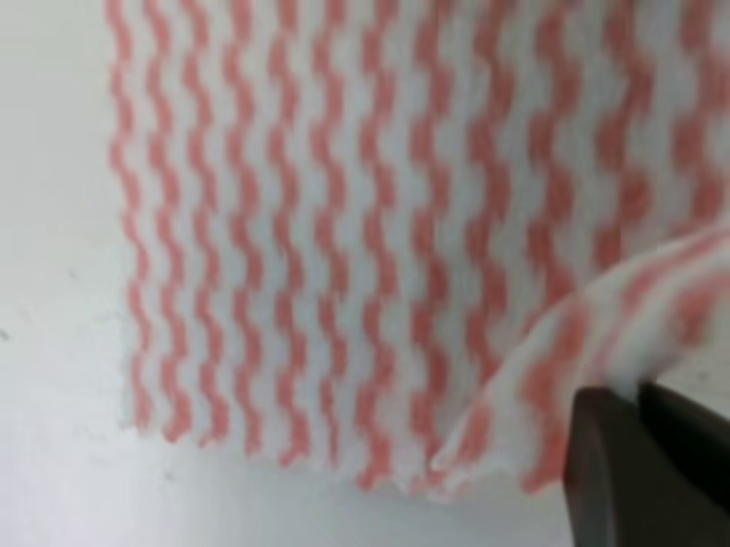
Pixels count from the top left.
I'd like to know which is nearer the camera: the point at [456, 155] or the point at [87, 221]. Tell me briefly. The point at [456, 155], I think.
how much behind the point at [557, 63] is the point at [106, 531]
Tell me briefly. 3.7 inches, approximately.
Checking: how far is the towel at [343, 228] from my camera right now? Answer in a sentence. I'd estimate 7.1 inches.
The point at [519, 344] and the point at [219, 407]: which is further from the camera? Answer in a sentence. The point at [219, 407] is deeper.
